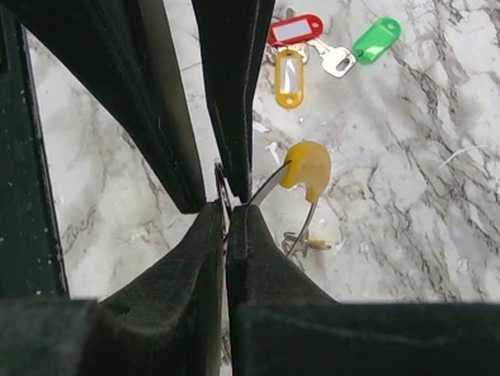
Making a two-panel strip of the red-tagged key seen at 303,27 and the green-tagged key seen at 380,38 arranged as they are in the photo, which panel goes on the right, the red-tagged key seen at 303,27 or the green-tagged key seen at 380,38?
the green-tagged key

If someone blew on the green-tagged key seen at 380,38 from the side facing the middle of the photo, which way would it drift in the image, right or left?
right

